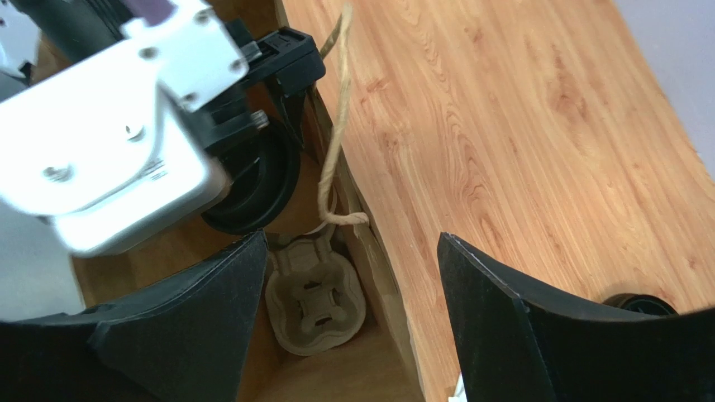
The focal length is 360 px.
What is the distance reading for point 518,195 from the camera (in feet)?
1.659

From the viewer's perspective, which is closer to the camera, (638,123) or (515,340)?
(515,340)

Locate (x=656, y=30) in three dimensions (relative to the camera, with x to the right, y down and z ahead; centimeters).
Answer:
(45.2, -25.2, 53.1)

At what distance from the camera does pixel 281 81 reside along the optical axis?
148 mm

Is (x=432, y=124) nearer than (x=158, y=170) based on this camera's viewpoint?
No

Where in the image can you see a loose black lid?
(638, 303)

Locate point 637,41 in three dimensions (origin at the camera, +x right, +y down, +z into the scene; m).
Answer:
(0.450, -0.250, 0.563)

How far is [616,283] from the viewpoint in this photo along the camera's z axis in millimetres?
485

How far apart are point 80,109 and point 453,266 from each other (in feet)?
0.387

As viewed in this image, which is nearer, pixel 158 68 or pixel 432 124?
pixel 158 68

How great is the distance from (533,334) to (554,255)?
1.593 ft

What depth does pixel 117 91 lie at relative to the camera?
8.7 centimetres

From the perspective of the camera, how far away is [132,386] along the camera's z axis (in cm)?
6.4

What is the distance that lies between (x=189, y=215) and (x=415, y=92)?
0.479m

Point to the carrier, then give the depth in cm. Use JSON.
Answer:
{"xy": [315, 297], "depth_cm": 44.1}

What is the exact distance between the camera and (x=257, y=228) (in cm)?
24.0

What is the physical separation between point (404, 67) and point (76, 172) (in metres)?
0.514

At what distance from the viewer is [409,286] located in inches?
18.64

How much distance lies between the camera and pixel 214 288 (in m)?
0.096
